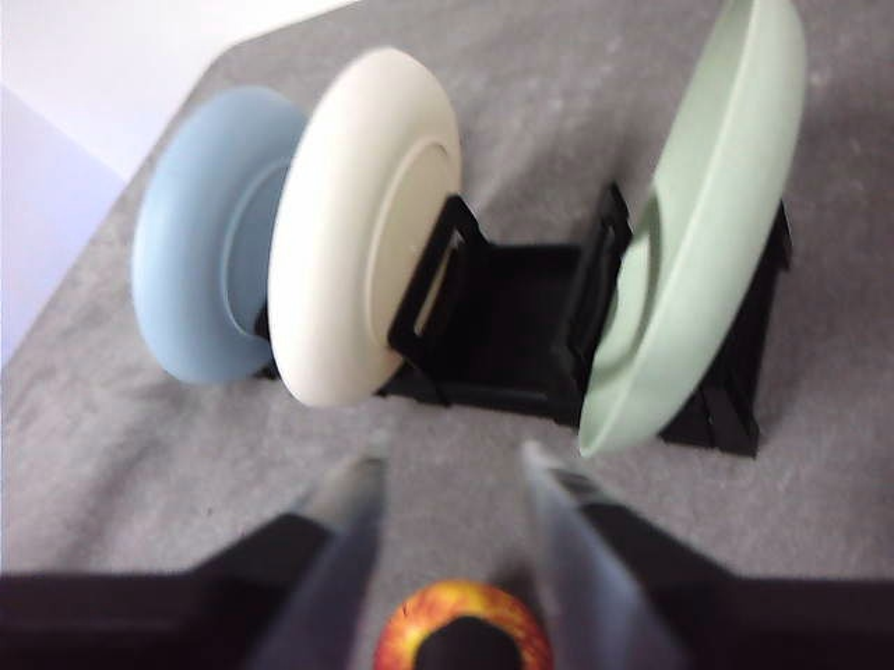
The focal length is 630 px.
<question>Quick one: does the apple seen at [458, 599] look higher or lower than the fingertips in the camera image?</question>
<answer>lower</answer>
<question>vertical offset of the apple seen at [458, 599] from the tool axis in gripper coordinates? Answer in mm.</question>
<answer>down 126</answer>
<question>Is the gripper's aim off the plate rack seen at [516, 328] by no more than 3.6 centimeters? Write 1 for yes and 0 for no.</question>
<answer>0</answer>
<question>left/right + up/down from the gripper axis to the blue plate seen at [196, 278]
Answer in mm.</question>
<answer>left 150 and down 30</answer>
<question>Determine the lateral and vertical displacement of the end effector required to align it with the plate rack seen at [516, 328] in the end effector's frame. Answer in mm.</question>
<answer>right 37 and down 68</answer>
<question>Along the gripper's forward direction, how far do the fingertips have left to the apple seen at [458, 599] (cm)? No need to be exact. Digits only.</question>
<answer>9</answer>
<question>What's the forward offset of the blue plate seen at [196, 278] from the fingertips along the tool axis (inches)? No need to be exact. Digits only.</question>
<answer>9</answer>
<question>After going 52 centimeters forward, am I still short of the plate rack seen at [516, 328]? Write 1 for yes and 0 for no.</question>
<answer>0</answer>
